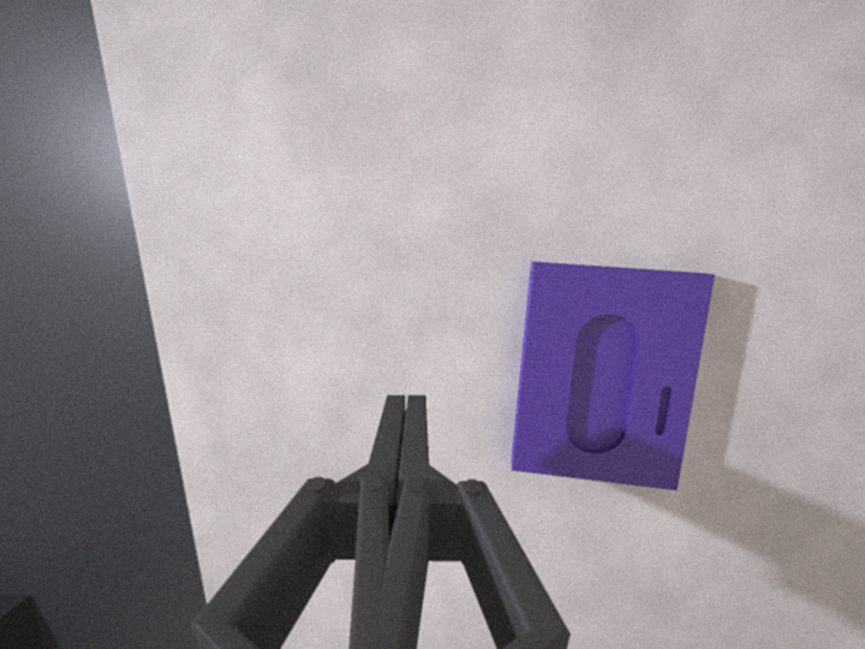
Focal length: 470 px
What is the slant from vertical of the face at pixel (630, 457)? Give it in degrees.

90

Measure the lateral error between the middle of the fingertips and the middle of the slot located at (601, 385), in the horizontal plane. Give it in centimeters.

7

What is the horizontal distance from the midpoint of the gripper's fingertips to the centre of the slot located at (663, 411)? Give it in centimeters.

10

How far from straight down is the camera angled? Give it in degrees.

13

